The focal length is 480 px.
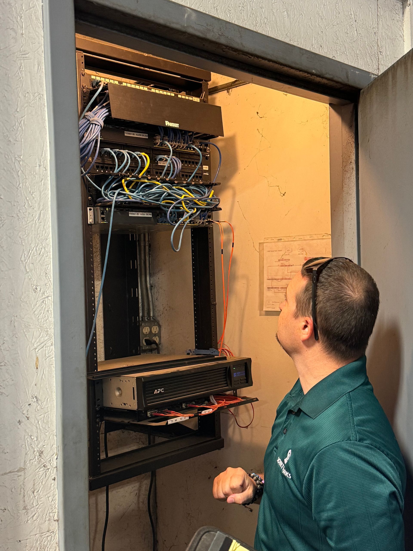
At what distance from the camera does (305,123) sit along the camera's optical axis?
2.14 meters

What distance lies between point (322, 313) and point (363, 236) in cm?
34

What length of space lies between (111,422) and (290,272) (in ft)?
3.49

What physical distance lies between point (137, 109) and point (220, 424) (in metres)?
1.34

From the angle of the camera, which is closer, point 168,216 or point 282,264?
point 168,216

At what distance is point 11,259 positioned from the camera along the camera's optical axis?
771 mm

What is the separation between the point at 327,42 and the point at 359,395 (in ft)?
2.98

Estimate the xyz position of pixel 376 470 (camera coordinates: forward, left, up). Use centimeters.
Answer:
(94, -33, -38)

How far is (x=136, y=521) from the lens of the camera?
8.60ft

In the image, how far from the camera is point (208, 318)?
2.03m

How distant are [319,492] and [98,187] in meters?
1.17

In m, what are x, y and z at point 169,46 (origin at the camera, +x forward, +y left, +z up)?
(1.03, 0.08, 0.49)

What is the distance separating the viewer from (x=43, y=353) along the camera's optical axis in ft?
2.63

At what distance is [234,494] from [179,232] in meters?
1.53

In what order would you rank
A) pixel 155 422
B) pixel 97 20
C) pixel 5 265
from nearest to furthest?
pixel 5 265 → pixel 97 20 → pixel 155 422

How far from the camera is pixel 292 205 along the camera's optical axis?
2211 millimetres

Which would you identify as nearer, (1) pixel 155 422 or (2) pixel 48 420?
(2) pixel 48 420

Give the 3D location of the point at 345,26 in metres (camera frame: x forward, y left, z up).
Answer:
(1.33, -0.38, 0.69)

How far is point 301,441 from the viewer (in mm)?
1047

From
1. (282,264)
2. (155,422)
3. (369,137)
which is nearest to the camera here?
(369,137)

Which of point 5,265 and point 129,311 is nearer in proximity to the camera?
point 5,265

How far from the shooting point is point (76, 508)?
814 mm

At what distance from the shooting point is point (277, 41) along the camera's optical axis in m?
1.16
